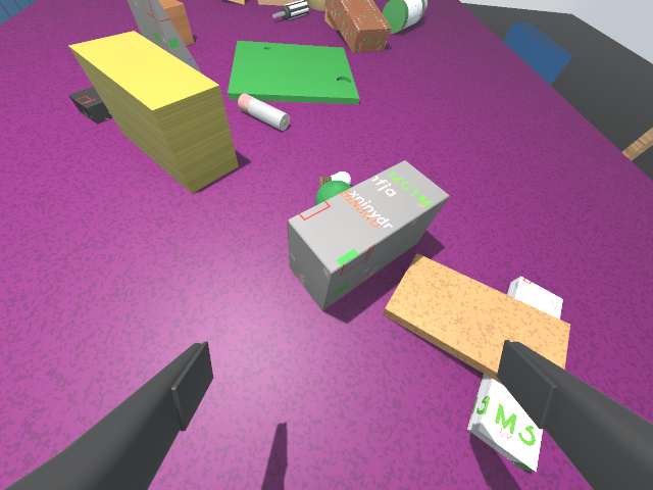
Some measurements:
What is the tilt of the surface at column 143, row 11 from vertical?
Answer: 0°
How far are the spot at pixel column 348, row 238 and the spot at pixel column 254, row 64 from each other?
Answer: 38.9 centimeters
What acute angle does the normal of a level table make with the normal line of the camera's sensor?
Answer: 33°
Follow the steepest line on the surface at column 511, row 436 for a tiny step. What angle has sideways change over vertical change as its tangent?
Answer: 90°
